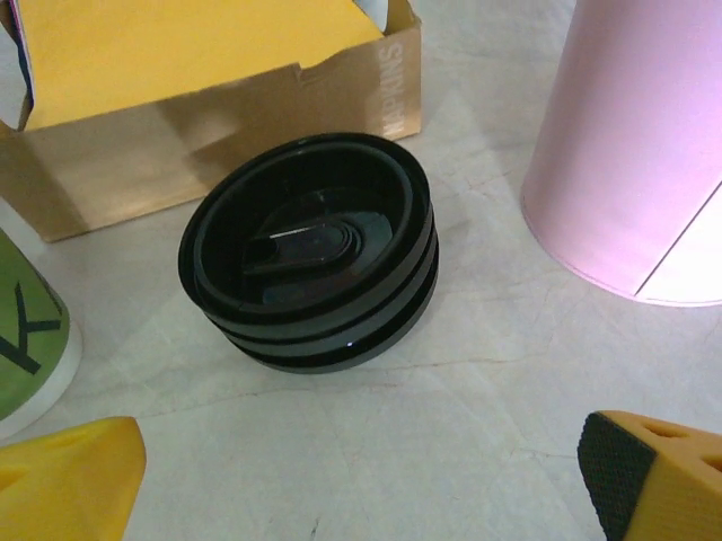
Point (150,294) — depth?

7.7 inches

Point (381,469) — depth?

5.7 inches

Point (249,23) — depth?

10.3 inches

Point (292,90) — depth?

7.9 inches

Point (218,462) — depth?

5.9 inches

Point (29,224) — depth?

8.1 inches

